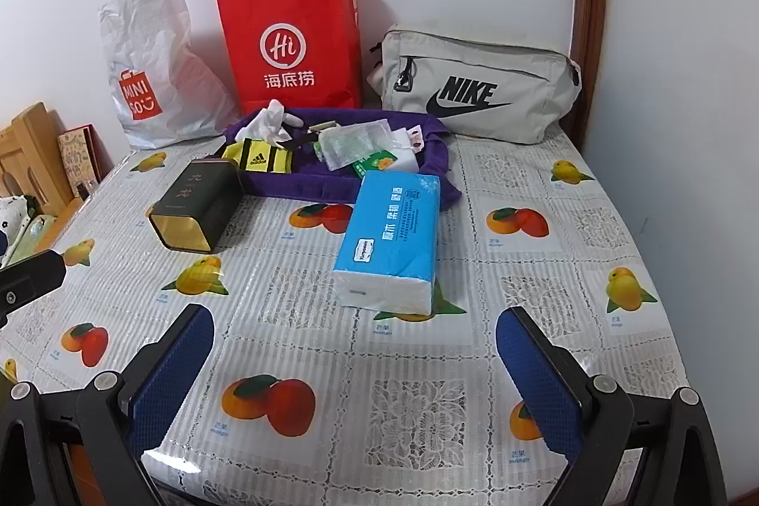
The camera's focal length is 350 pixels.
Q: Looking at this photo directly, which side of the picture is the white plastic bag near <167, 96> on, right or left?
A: Left
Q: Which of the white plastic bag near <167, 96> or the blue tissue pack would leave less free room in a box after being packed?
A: The white plastic bag
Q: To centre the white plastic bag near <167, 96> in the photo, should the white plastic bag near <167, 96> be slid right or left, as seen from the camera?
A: Right
